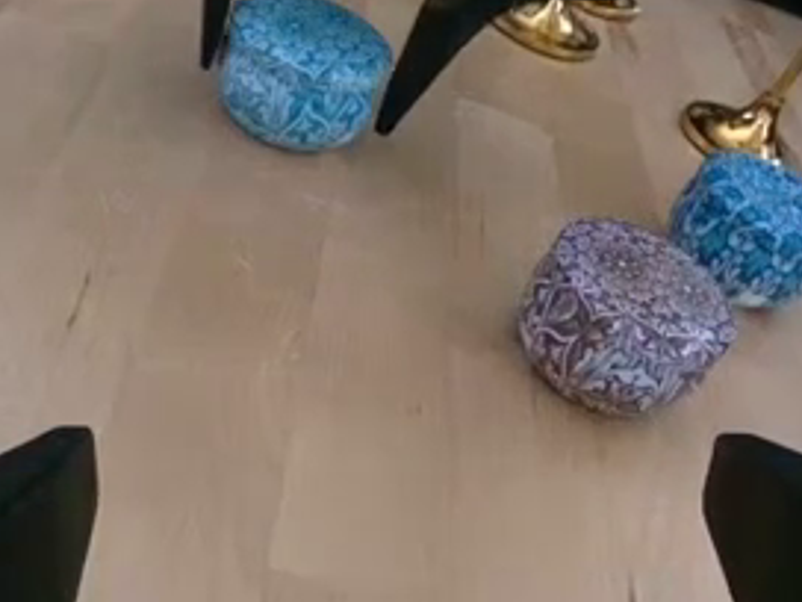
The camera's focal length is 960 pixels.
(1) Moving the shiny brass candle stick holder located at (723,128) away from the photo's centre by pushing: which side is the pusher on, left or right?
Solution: Left.
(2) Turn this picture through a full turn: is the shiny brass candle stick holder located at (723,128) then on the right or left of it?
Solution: Right.
